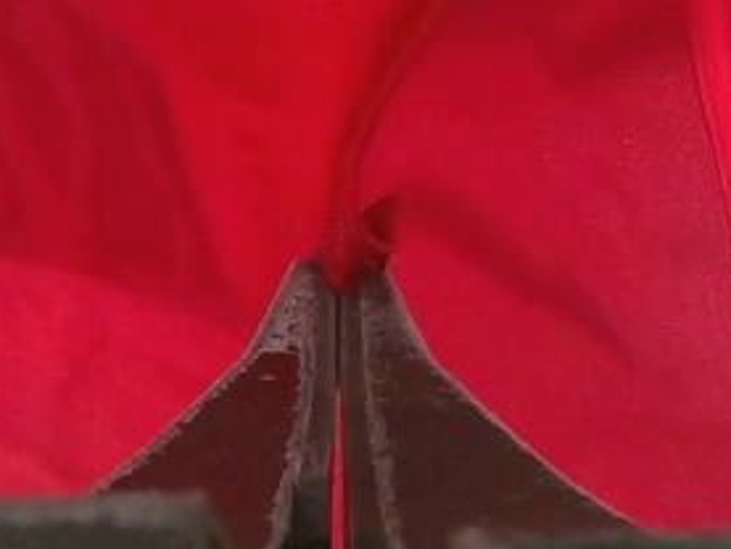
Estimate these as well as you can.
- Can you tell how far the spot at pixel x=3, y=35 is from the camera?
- 10.0 inches
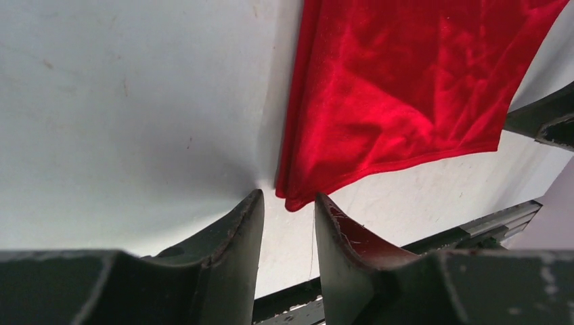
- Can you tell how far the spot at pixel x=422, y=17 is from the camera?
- 5.9 inches
